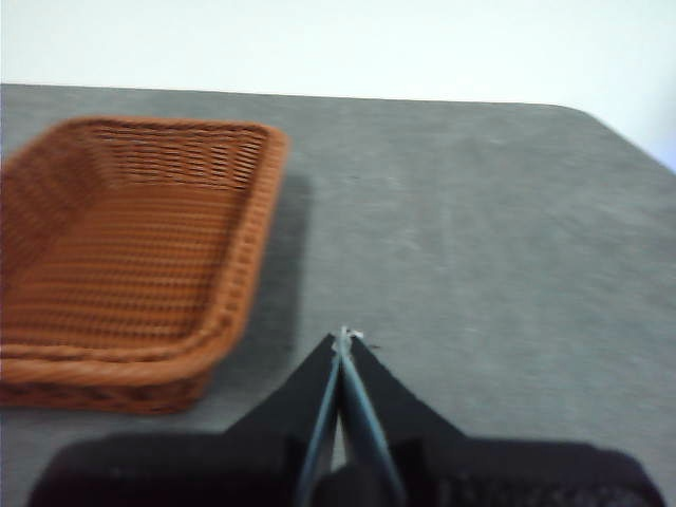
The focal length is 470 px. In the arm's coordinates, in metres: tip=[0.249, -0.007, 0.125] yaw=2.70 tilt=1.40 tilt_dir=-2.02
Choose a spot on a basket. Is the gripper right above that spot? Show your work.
Basket: pixel (128, 254)
Going straight down, the gripper lands: below the picture
Gap right in the picture ≈ -0.148 m
Gap up in the picture ≈ 0.189 m
Picture right, in the arm's axes = (cos(yaw), sin(yaw)) = (cos(2.70), sin(2.70)) = (-0.904, 0.427)
Picture up, in the arm's axes = (-sin(yaw), cos(yaw)) = (-0.427, -0.904)
Move = gap right × picture right + gap up × picture up = -0.148 × (-0.904, 0.427) + 0.189 × (-0.427, -0.904) = (0.053, -0.234) m
New position = tip + move = (0.249, -0.007) + (0.053, -0.234) = (0.302, -0.241) m
Length of the move = √(0.053² + (-0.234)²) = 0.240 m
Lined up (within 0.02 m)? 0.240 ≥ 0.02, so no
